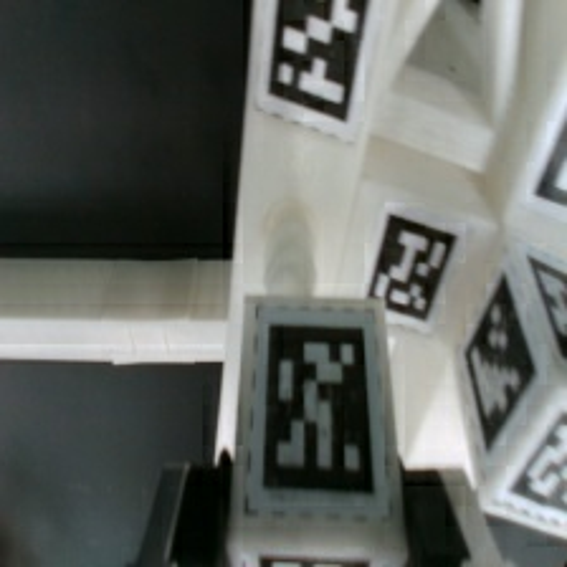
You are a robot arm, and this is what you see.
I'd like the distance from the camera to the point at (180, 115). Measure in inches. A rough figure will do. Approximately 8 in.
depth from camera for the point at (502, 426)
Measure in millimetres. The camera is 104 mm from the point at (502, 426).
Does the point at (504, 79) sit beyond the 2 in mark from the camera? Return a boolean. true
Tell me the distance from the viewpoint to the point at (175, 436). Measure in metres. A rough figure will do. It's roughly 0.33 m from the lens.
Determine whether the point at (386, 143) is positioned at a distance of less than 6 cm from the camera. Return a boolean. false
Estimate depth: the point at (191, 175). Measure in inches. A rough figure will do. Roughly 9 in.
